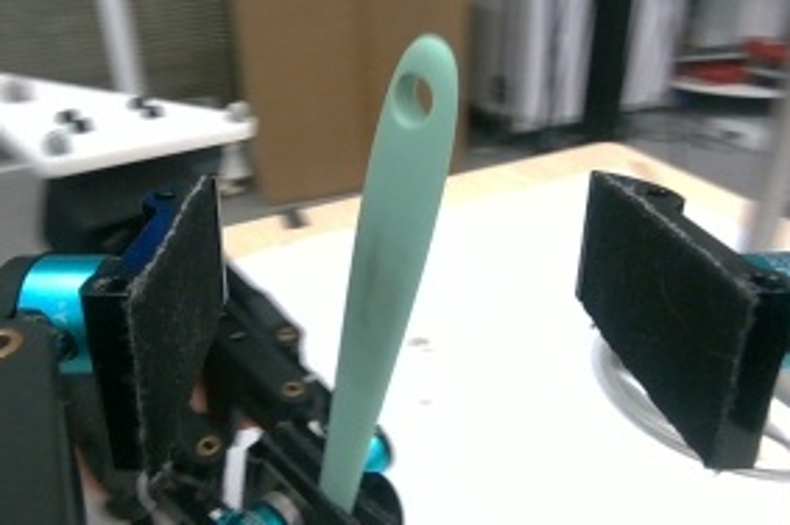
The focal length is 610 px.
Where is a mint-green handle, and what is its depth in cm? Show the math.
Location: (375, 316)
Endpoints: (352, 264), (417, 279)
Span in pixels = √((417 − 352)² + (279 − 264)²) = 67 px
True span ≈ 1.2 cm
Distance = focal length × true span ÷ span in pixels = 610 × 1.2 ÷ 67 = 10.9 cm
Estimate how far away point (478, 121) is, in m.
2.517
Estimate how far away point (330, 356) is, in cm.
42.8
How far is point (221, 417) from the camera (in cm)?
18.0
